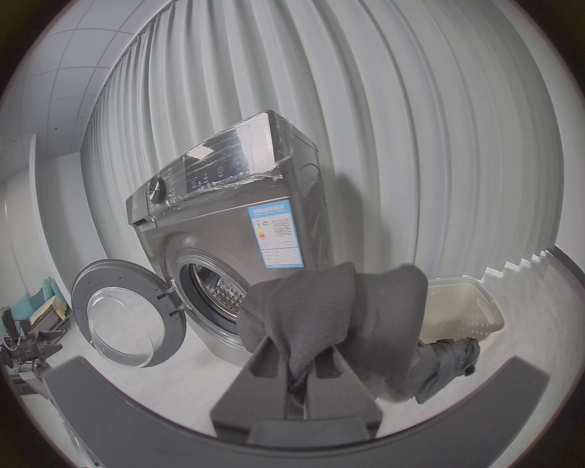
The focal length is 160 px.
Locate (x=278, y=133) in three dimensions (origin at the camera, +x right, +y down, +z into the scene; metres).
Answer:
(-0.019, -0.135, 0.191)

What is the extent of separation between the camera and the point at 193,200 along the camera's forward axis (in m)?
0.26

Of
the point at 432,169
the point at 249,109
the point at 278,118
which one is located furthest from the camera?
the point at 249,109

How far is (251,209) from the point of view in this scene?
0.24 m

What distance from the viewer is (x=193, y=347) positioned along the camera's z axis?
2.350ft

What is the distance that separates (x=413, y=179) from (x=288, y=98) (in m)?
0.67

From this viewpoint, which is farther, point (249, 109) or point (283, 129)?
point (249, 109)

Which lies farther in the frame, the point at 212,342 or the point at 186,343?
the point at 186,343

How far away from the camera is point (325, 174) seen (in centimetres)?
69.3

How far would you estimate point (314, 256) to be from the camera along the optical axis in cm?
28.1

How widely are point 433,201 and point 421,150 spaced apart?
9.78 inches

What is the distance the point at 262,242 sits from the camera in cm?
25.6

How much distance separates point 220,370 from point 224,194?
85.7 cm

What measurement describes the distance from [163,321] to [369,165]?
1.03m

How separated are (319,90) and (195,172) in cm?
72.6

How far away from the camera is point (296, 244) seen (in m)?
0.24

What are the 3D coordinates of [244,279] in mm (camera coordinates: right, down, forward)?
(-101, 96, 317)

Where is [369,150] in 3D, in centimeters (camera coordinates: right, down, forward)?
(34.5, -37.5, 61.7)

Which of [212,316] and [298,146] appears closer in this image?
[298,146]

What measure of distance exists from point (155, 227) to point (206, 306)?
335 millimetres

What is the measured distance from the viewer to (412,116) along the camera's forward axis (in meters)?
0.51

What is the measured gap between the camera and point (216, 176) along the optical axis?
224mm

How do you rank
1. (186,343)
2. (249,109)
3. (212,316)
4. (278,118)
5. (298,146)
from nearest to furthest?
(278,118)
(298,146)
(212,316)
(249,109)
(186,343)
